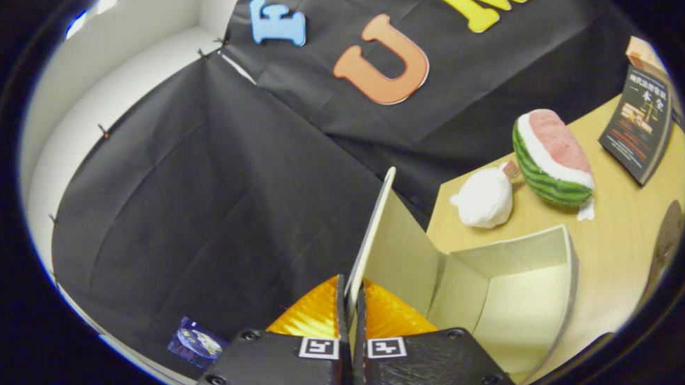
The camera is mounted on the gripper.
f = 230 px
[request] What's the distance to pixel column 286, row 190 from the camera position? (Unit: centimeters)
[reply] 87.4 cm
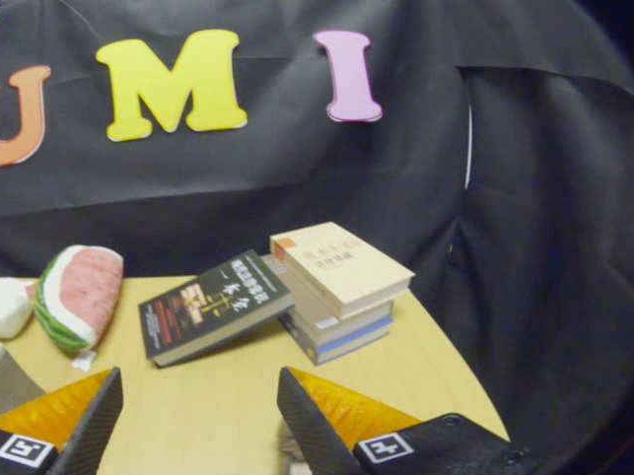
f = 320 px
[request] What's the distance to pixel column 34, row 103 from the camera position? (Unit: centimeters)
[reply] 50.3 cm
